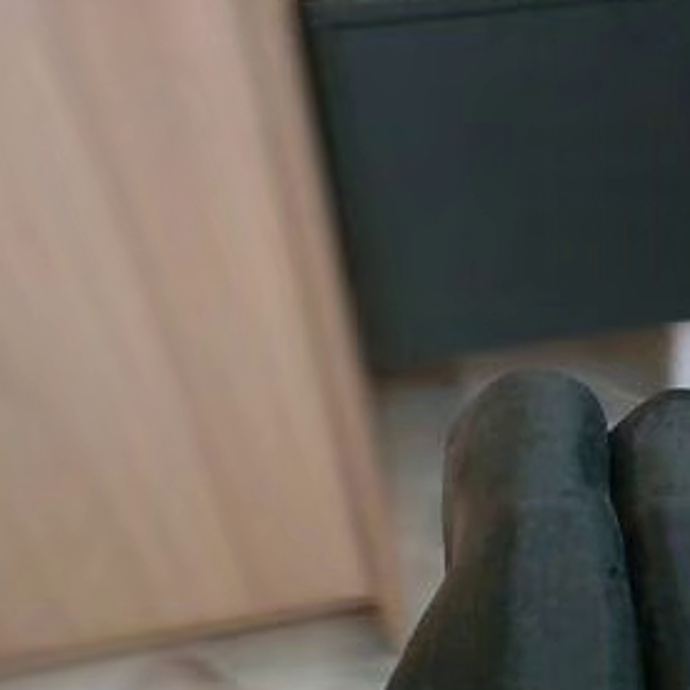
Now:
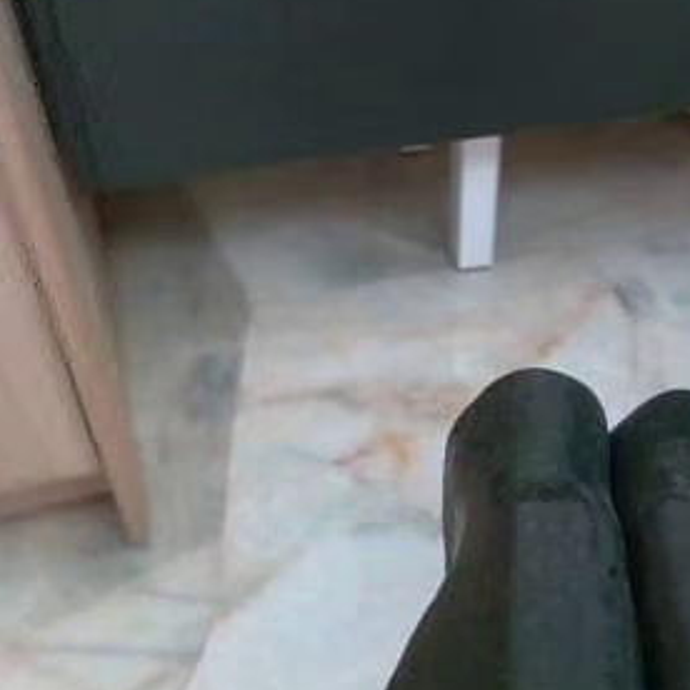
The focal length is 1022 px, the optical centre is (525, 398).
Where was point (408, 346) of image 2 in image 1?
hidden
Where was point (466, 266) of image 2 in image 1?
hidden
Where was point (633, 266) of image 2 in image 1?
out of view
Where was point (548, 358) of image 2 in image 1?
out of view
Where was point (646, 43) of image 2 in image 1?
out of view
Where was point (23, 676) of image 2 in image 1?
out of view
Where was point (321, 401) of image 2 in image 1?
hidden
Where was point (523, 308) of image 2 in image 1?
out of view
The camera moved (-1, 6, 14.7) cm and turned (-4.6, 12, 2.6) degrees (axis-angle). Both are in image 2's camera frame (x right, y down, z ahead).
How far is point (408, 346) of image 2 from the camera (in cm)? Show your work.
Match in image 1: hidden, so can't triangulate
Estimated depth ≈ 101.2 cm
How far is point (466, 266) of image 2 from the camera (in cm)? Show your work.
Match in image 1: hidden, so can't triangulate
Estimated depth ≈ 110.2 cm
